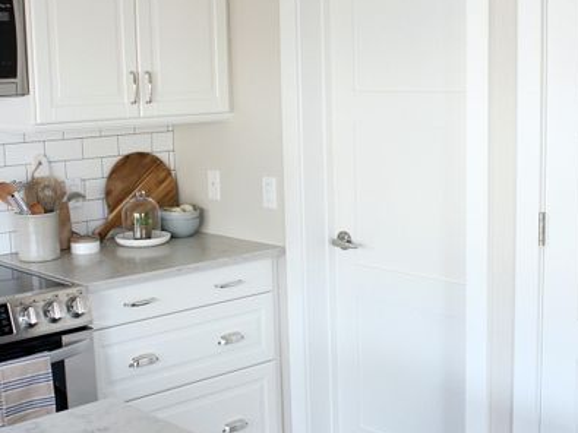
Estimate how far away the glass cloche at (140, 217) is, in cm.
375.6
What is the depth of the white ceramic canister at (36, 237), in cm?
342.6
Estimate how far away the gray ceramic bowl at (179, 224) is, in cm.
380.1
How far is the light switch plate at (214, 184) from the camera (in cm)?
383.8
